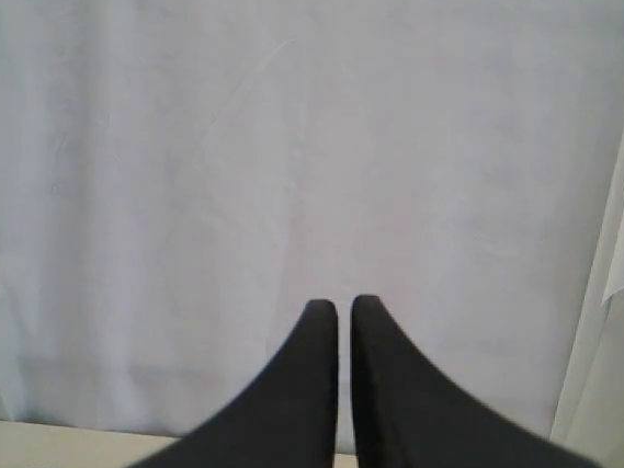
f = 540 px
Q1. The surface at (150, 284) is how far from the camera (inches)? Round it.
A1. 35 in

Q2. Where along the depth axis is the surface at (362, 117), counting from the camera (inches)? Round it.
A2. 32 in

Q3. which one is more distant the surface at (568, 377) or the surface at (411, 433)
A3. the surface at (568, 377)

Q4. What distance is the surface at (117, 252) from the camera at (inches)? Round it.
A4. 35 in

